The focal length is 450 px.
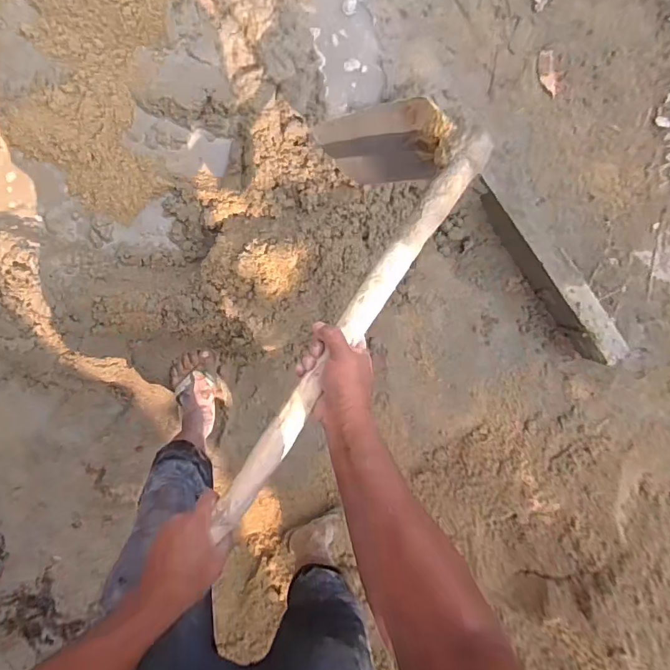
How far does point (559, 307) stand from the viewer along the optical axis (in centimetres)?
126.3

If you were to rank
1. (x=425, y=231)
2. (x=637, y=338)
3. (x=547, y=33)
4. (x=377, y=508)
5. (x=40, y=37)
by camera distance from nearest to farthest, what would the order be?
1. (x=377, y=508)
2. (x=425, y=231)
3. (x=40, y=37)
4. (x=547, y=33)
5. (x=637, y=338)

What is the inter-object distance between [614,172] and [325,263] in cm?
89.0

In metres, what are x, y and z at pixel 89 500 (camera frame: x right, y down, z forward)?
(-0.663, 0.434, 1.189)

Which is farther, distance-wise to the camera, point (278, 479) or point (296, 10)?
point (278, 479)

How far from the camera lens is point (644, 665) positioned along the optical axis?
53.30 inches

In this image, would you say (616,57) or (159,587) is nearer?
(159,587)

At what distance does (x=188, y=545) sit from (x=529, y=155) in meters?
1.209

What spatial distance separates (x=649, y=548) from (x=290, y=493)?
3.443 ft

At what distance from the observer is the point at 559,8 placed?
45.96 inches

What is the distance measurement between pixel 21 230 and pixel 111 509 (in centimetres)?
76.8

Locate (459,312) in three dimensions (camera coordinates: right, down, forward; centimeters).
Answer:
(33.2, -7.6, 131.0)

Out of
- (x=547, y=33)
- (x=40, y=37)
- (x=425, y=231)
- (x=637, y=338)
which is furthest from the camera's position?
(x=637, y=338)

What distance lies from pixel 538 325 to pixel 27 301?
4.240 ft

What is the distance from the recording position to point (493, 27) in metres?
1.133

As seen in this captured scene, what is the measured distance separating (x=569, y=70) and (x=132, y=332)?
1287 mm

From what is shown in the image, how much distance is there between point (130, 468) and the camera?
3.952ft

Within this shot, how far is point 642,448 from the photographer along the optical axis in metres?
1.534

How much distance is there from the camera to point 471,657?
0.419 m

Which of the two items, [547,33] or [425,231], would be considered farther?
[547,33]

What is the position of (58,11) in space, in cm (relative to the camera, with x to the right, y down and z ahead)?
(-56.9, -66.8, 79.5)

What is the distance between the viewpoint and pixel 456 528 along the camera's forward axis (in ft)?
4.471

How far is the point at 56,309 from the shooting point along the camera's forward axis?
2.844 feet
